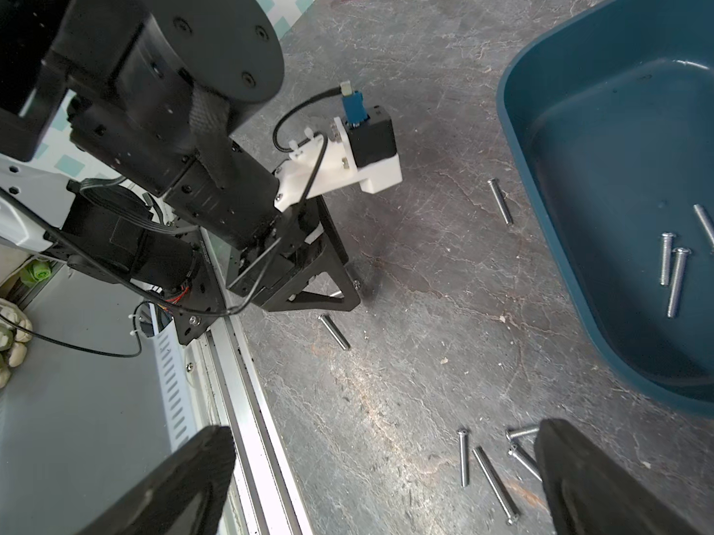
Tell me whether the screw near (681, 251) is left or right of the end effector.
That's right.
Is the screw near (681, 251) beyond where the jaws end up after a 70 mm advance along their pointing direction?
Yes.
